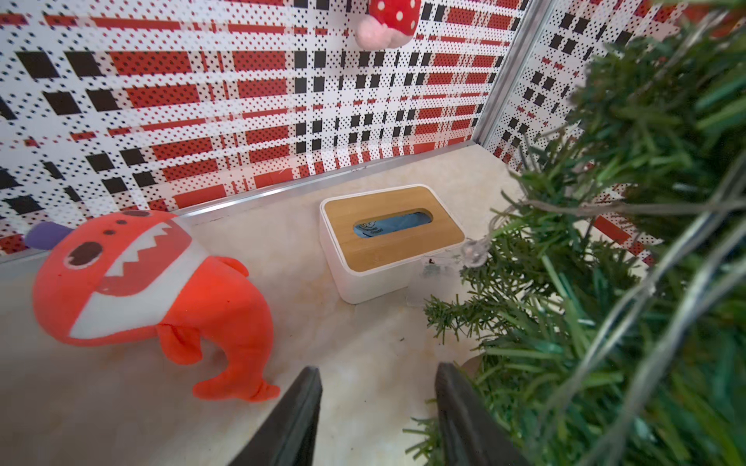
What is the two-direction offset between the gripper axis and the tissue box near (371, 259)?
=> Left by 0.6 centimetres, down by 7.6 centimetres.
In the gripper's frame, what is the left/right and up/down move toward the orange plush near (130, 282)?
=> Left by 19.6 centimetres, down by 4.0 centimetres.
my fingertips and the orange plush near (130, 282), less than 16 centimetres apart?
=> Nope.
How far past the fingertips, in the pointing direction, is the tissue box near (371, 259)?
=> 19.2 centimetres.
